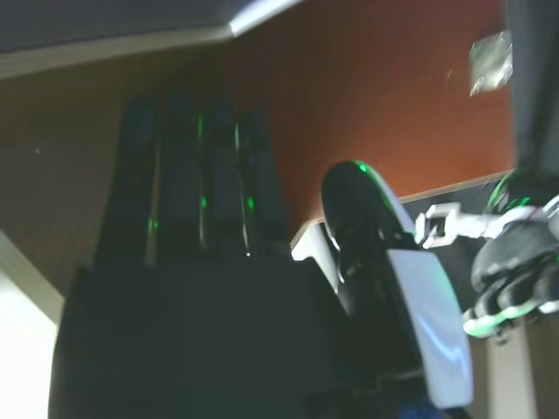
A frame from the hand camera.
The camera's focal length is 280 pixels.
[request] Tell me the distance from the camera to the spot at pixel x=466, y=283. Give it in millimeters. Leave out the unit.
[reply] 898
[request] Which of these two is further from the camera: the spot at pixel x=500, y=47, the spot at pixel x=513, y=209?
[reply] spot at pixel x=513, y=209
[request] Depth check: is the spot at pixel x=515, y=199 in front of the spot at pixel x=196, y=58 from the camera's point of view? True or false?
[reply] False.
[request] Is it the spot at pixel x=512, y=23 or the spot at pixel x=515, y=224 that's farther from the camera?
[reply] spot at pixel x=512, y=23
